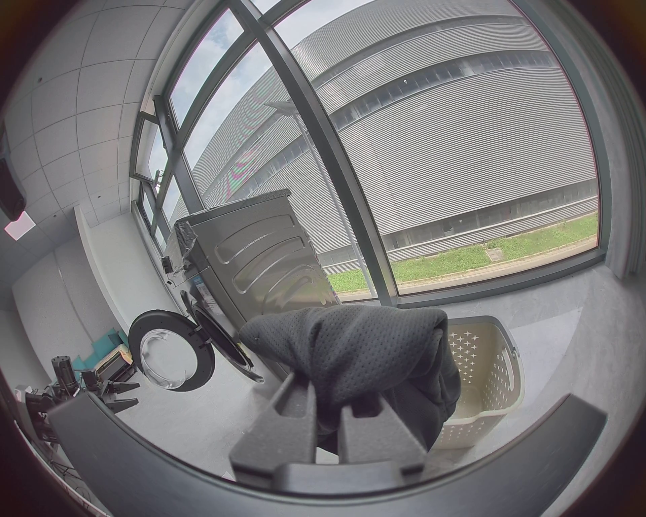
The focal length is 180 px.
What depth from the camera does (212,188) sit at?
1.390 metres

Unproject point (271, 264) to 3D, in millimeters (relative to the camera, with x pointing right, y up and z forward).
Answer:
(-146, -19, 482)

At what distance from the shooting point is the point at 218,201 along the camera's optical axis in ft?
4.709

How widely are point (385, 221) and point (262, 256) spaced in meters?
0.685

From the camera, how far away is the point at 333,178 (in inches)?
29.63

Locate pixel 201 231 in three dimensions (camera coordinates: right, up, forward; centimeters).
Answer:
(-27.2, 6.0, 34.0)

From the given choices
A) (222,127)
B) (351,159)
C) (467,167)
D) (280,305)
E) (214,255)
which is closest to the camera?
(214,255)

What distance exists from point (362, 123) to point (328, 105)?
0.691 feet

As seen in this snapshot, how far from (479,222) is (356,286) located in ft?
2.648

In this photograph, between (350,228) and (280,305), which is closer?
(280,305)

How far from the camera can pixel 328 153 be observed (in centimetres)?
70.8

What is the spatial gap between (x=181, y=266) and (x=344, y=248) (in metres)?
0.838

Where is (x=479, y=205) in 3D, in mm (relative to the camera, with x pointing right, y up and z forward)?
(747, 250, 629)

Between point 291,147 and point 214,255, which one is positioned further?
point 291,147

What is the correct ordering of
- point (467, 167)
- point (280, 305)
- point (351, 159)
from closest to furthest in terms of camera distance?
point (280, 305), point (467, 167), point (351, 159)

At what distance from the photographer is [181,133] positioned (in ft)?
3.976

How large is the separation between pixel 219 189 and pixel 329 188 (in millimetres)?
1089

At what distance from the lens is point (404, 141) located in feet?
2.200

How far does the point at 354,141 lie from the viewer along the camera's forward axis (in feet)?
2.524

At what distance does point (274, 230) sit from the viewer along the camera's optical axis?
51.9cm

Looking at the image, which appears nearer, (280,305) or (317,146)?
(280,305)

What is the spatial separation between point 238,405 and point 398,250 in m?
1.276

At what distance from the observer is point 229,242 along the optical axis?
1.296 ft
